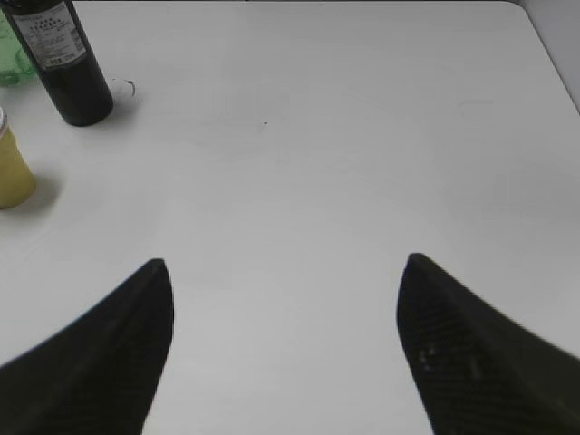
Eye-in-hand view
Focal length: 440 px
How far does the arm still need to advance before the fingertips are even with the cup? Roughly is fine. Tell me briefly.
Answer: 29 centimetres more.
What's the left-right and up-down distance between where the gripper is pointing and the bottle? Roughly is fine. Reply in plain English.
Answer: 21 centimetres to the left and 2 centimetres up in the gripper's frame.
Tell me whether the jaws would still fall short of the bottle once pushed 26 centimetres along their axis. Reply YES or NO.
Answer: YES
Which way is the cup, left or right of the gripper jaws? Tell me briefly.
Answer: Left, no doubt.
